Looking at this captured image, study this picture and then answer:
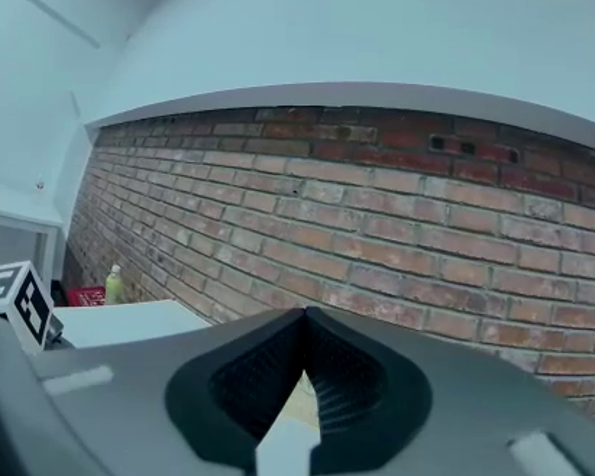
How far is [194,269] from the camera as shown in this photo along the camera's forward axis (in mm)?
689

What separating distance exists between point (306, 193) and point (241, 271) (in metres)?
0.28

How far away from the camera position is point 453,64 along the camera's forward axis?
300 millimetres

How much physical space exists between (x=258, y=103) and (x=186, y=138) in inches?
15.96

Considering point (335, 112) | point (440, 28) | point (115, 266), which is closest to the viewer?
point (440, 28)

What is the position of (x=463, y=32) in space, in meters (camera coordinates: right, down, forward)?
(0.380, -0.455, 0.285)

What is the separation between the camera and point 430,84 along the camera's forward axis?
0.32 m

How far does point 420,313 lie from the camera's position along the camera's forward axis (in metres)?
0.43

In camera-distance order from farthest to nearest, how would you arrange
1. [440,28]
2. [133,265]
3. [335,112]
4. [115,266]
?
[133,265] → [115,266] → [335,112] → [440,28]

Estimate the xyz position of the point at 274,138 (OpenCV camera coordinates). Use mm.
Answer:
(-73, -302, 619)

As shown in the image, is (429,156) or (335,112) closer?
(429,156)

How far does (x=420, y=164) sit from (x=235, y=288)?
589 millimetres

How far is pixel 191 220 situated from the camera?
0.72m

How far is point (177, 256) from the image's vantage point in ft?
2.39

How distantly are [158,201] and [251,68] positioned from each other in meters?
0.63

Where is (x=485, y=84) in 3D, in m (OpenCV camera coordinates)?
(0.369, -0.288, 0.276)

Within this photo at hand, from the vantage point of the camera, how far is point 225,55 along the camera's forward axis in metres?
0.57

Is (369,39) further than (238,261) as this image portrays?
No

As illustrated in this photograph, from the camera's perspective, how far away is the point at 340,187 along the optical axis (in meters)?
0.53

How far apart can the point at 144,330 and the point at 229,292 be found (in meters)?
0.25

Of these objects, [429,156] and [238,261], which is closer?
[429,156]

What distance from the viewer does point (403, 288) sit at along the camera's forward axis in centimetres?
45.0

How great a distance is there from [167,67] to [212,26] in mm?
274
